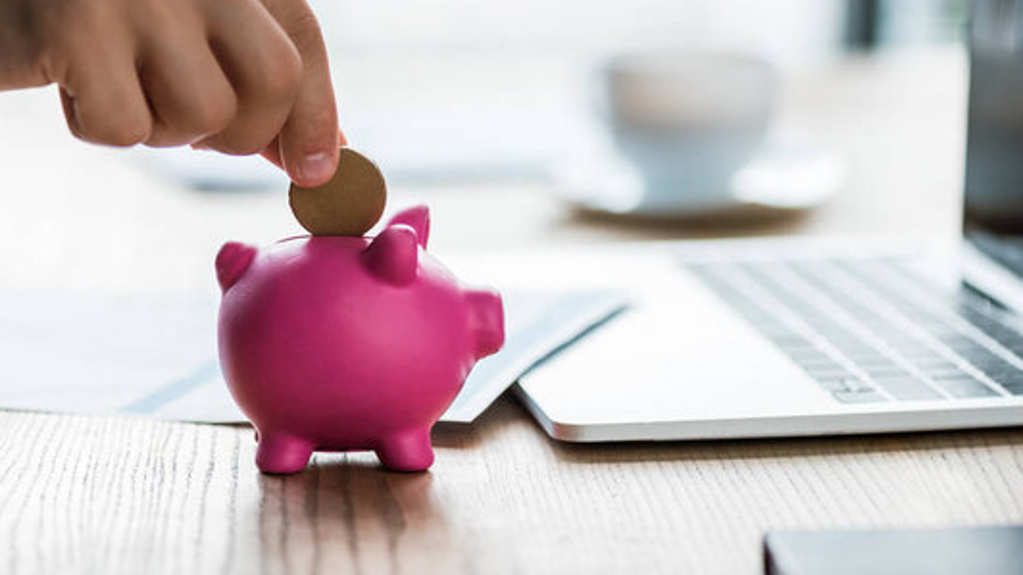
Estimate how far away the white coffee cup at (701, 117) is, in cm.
107.3
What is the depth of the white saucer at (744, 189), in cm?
108.7
